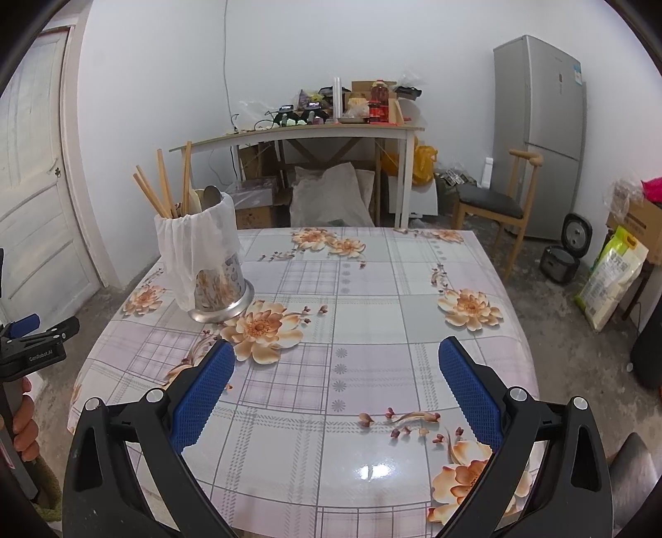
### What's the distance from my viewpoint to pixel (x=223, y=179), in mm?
2202 mm

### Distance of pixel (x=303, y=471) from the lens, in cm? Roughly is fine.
18 cm

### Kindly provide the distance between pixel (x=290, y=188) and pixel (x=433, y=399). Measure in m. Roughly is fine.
1.46 m

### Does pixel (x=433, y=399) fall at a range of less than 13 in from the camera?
yes

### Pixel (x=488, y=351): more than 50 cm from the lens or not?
no

